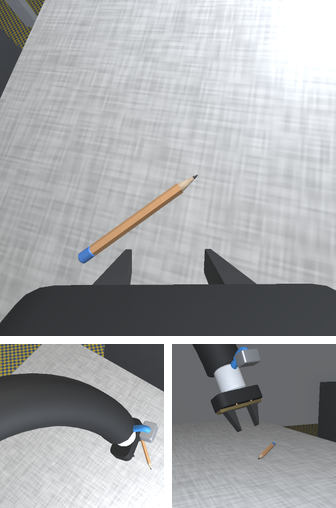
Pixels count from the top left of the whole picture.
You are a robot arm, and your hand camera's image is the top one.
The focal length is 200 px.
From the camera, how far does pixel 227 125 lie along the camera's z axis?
0.584 ft

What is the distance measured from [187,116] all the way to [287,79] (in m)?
0.093

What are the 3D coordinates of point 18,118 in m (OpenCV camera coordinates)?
(-0.159, -0.052, 0.201)

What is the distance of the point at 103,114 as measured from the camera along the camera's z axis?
0.633 feet

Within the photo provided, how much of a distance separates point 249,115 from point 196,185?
0.254ft

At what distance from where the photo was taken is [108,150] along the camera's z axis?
182 mm

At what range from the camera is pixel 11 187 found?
7.14 inches

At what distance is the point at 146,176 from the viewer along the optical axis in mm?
172

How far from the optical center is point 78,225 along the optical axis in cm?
16.6

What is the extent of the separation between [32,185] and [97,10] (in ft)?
0.701

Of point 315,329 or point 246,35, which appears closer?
point 315,329

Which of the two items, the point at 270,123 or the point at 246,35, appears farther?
the point at 246,35

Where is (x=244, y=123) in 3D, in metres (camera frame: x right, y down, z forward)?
(0.066, -0.038, 0.177)

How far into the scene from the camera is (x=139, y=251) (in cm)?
15.7

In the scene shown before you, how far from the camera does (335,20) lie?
195mm
